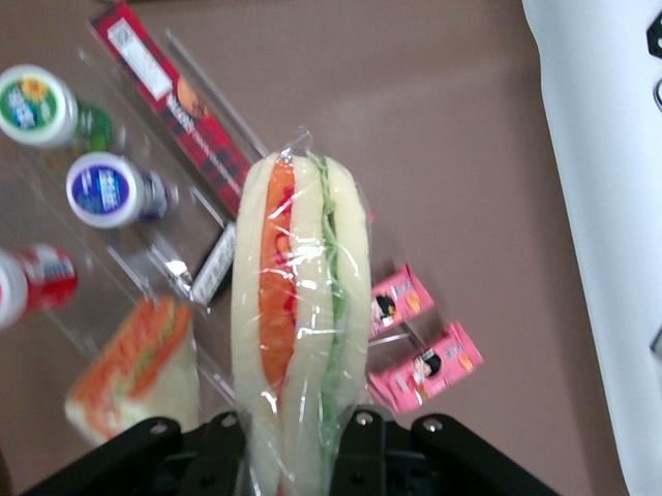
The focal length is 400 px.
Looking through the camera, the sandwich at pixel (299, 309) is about 13.5 cm away.
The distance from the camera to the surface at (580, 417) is 54.1 cm.
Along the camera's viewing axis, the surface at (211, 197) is 47.0 cm out.
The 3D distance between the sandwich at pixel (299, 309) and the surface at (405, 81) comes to 44.4 cm.
